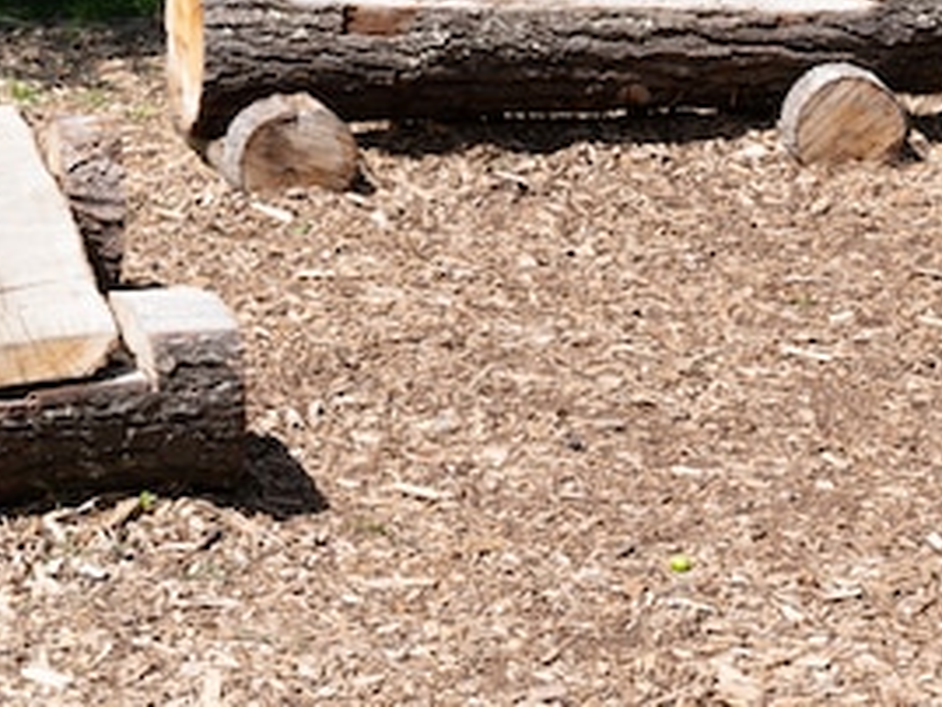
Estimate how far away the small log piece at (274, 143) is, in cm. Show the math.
Endpoints: (204, 152), (358, 147)
Physical size ≈ 36.5 cm
Size in the image = √((358 - 204)² + (152 - 147)²) = 154 px
Focal length ≈ 2860 px
Depth = focal length × physical size / size in the image = 2860 × 36.5 / 154 = 677.9 cm
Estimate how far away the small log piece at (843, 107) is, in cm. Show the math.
Endpoints: (776, 123), (910, 123)
Physical size ≈ 33.5 cm
Size in the image = 910 - 776 = 134 px
Depth = focal length × physical size / size in the image = 2860 × 33.5 / 134 = 715.0 cm
